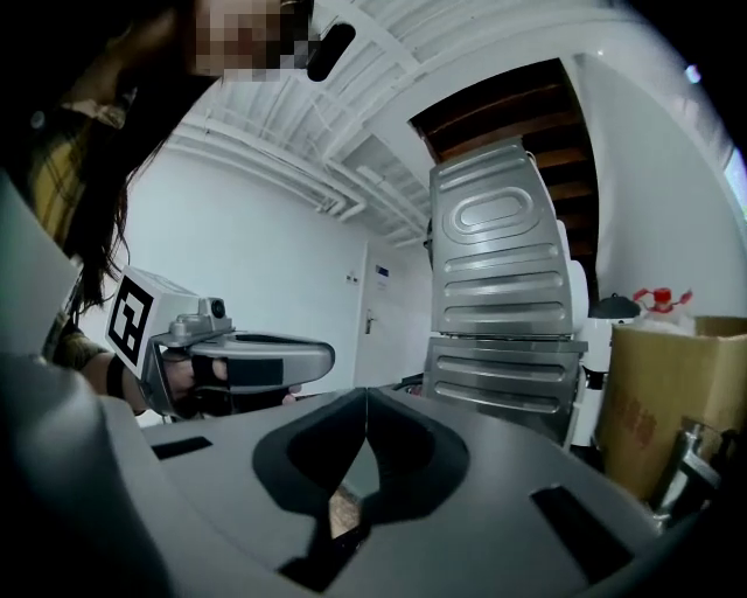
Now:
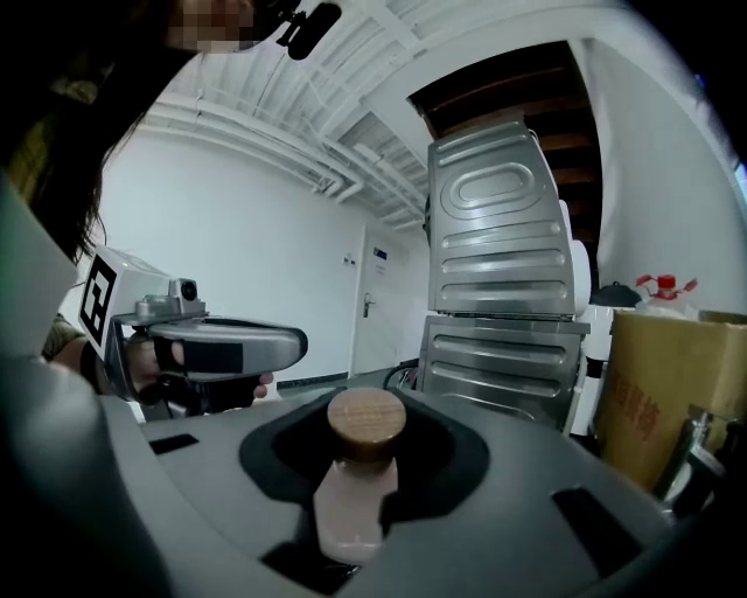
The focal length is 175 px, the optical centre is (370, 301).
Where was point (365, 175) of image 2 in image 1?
[368, 196]
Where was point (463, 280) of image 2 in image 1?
[465, 303]
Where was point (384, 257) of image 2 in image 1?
[386, 274]
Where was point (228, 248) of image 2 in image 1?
[233, 264]
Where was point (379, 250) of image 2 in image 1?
[381, 267]
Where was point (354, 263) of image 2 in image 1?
[356, 280]
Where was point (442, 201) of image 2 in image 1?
[444, 226]
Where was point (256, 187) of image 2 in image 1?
[261, 205]
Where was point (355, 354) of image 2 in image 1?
[357, 370]
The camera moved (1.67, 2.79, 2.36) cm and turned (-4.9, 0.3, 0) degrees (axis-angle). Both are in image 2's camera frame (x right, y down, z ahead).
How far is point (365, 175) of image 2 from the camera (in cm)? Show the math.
In image 1: (368, 196)
Lens distortion: too large to triangulate
Depth: about 179.4 cm
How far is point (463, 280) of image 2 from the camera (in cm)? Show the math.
In image 1: (465, 303)
Lens distortion: small
Corrected for the turn = (465, 303) rotated by (4.9, -0.3, 0) degrees = (464, 288)
Disparity in y = 288 - 280 = 8 px, too small to triangulate
Depth: about 53.9 cm
